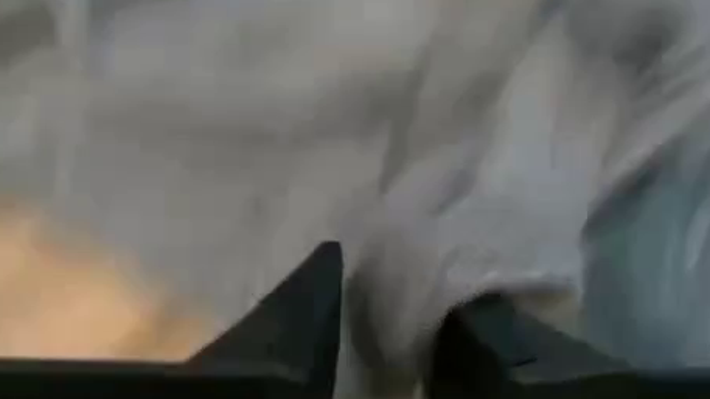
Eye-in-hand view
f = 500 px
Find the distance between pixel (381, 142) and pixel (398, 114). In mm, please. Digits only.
28
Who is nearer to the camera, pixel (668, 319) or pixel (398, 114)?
pixel (668, 319)
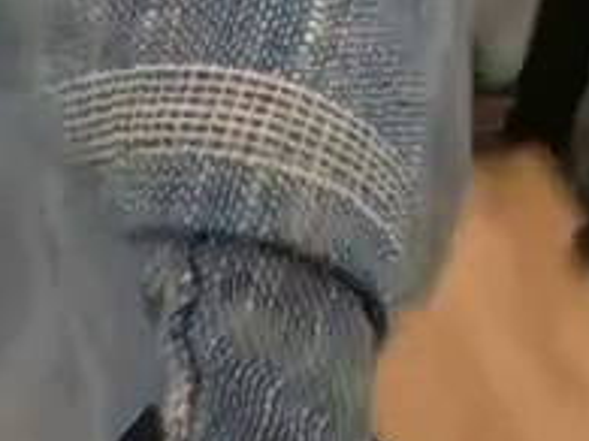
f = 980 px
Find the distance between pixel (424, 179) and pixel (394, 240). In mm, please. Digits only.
9
